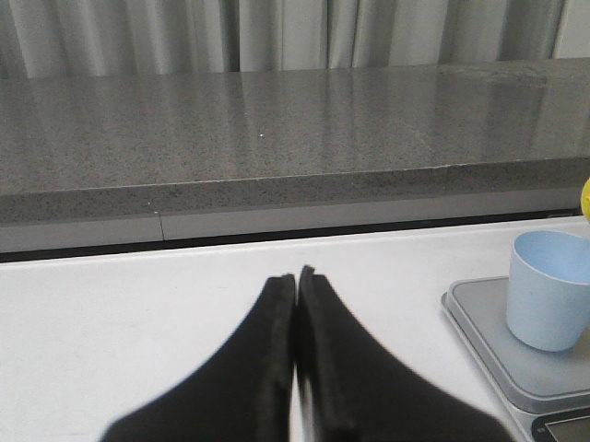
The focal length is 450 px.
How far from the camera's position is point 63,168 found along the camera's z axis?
59.7 centimetres

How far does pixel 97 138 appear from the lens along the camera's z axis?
2.277 ft

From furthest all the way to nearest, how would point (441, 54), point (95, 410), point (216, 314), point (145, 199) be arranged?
point (441, 54)
point (145, 199)
point (216, 314)
point (95, 410)

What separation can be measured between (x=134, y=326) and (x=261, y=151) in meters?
0.290

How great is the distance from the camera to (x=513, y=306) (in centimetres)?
39.0

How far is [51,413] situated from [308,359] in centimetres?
38.5

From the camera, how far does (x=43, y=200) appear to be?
0.542 m

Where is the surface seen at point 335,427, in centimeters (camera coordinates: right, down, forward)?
(0.5, 3.0, 6.1)

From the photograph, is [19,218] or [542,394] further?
[19,218]

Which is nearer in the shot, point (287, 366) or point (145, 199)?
point (287, 366)

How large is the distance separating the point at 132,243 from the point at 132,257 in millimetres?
23

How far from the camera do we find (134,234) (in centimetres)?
58.9

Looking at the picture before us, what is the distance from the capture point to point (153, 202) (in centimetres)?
56.2

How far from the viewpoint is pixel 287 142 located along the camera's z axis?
2.206 feet

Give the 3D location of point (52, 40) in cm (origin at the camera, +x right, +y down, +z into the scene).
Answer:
(-54.8, -36.1, 102.5)

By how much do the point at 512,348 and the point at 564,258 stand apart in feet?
0.292

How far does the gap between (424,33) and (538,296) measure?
3.032 feet

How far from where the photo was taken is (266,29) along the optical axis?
3.546 ft

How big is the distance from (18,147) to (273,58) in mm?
636

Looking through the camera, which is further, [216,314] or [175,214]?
[175,214]

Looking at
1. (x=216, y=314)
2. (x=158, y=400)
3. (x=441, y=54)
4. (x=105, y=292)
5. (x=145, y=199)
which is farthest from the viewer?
(x=441, y=54)

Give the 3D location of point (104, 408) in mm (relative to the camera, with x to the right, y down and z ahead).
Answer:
(-162, 176, 386)

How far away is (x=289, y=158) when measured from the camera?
619mm
